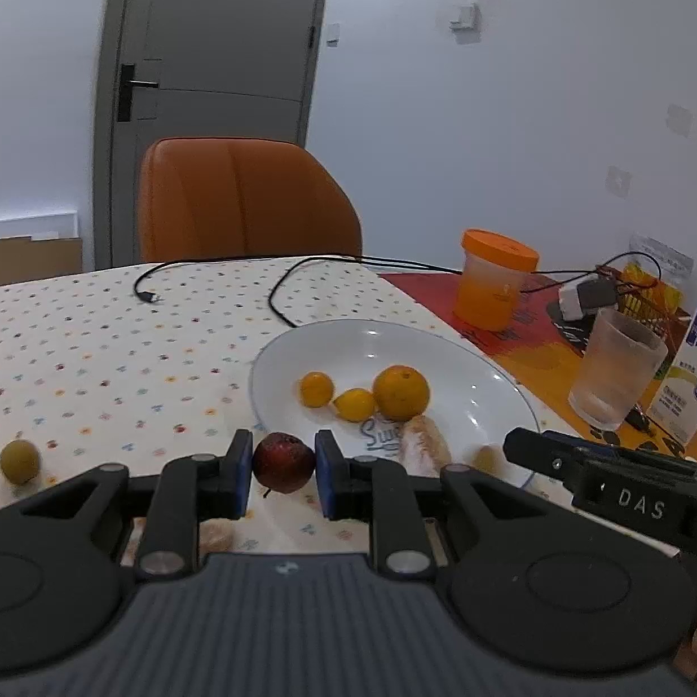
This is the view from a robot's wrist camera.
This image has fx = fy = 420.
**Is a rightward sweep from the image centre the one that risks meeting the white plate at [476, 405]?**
yes

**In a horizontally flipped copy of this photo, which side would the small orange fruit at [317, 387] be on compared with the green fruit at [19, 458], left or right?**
left

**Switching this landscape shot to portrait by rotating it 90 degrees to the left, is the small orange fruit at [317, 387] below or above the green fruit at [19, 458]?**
above

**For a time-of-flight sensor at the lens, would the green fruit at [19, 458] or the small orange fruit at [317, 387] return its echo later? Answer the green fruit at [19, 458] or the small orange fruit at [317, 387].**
the small orange fruit

